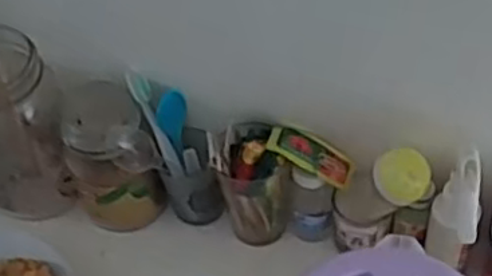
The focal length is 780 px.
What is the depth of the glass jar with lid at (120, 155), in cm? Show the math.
Edge pixels: (87, 81), (138, 229)
Physical size ~ 13.7 cm
Apparent size = sqrt((138 - 87)**2 + (229 - 81)**2) = 157 px
Depth = focal length * physical size / apparent size = 780 * 13.7 / 157 = 68.1 cm
